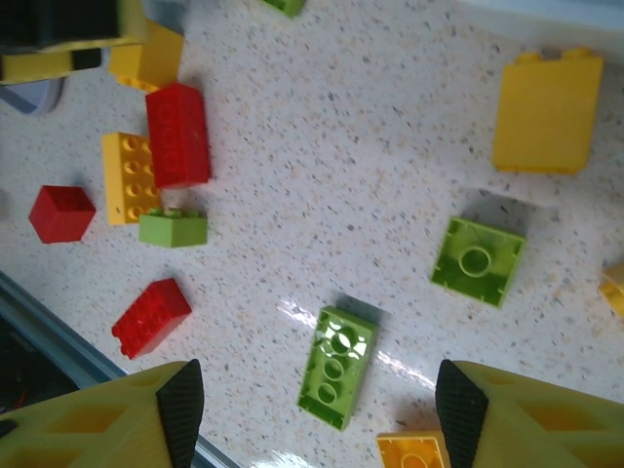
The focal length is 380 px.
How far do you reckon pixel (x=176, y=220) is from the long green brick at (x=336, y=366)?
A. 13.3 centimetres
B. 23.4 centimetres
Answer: A.
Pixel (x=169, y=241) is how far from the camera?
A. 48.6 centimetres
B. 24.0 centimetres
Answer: B.
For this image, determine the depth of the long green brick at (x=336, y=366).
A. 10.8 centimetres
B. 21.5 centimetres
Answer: B.
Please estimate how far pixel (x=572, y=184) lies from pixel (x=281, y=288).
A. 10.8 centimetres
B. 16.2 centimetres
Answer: B.
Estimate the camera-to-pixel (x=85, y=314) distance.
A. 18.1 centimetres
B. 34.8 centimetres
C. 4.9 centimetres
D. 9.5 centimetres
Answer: B.
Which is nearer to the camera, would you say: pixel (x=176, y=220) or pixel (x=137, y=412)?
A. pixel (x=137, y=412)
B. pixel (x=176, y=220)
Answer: A.
